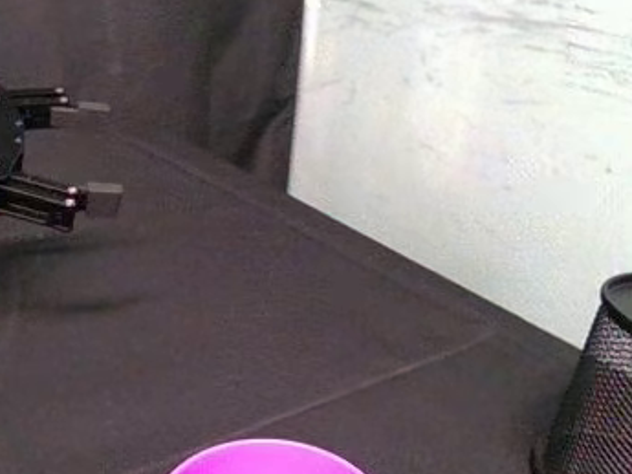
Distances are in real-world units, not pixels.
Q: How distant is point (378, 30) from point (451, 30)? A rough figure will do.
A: 0.12 meters.
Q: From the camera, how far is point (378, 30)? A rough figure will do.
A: 0.97 meters.
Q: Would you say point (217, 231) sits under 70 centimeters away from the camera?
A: Yes.
